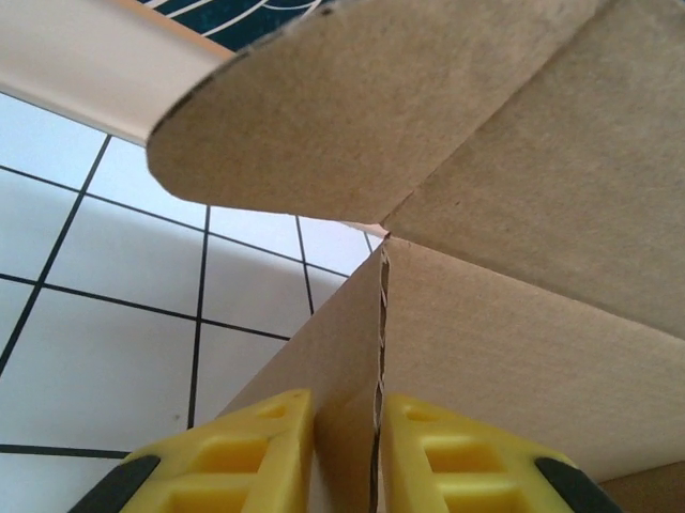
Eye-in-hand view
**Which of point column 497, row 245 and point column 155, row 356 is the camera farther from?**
point column 155, row 356

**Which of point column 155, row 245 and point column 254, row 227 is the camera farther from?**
point column 254, row 227

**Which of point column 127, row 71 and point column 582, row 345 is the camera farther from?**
point column 127, row 71

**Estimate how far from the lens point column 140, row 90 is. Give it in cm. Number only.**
41.7

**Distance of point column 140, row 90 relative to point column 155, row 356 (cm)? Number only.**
28.6

